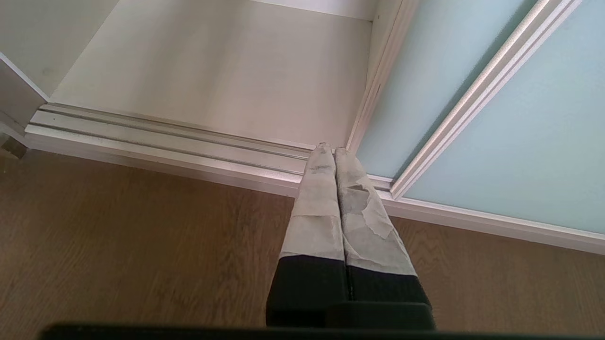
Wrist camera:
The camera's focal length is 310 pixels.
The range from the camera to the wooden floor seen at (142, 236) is 64 cm.
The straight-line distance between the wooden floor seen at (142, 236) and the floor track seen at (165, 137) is 22 cm.
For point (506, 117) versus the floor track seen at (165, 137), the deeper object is the floor track seen at (165, 137).
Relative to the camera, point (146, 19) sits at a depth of 81 cm.
